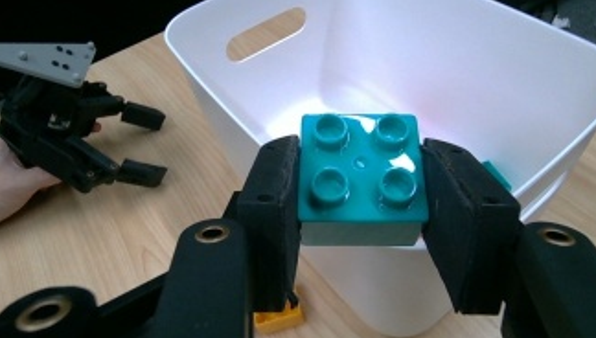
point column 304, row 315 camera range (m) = 0.29
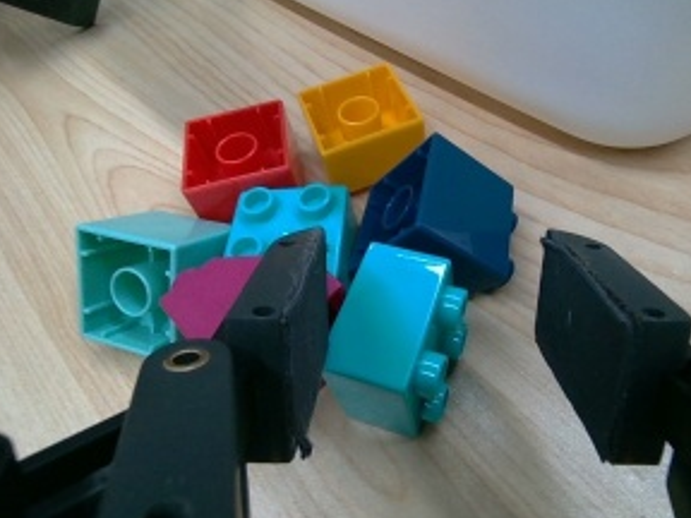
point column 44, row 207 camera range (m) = 0.20
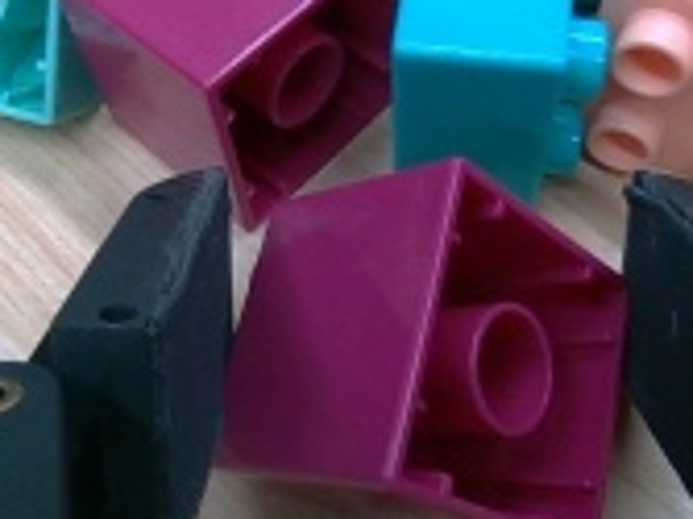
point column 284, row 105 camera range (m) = 0.11
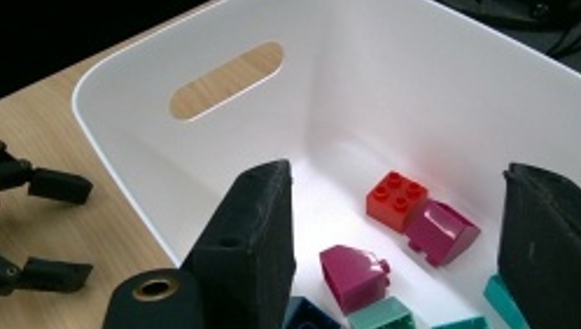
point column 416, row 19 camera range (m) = 0.29
